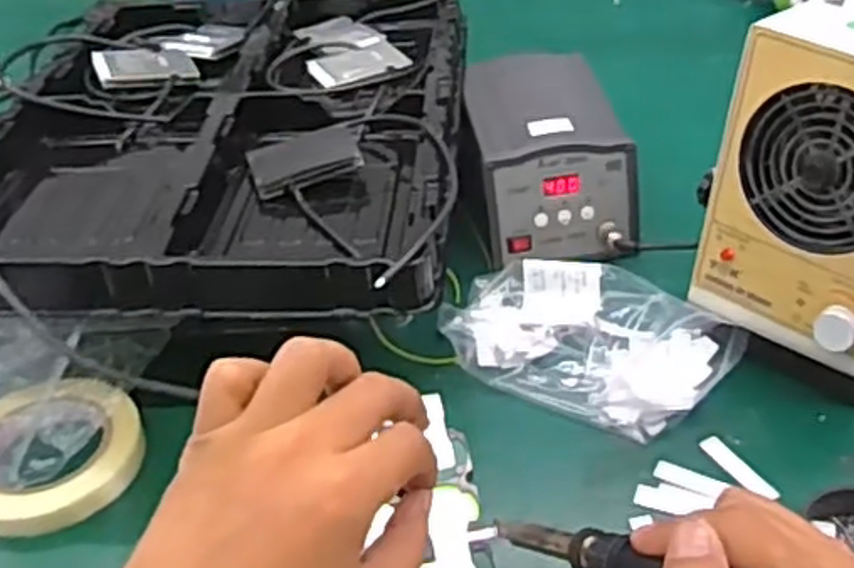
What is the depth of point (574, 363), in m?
0.698
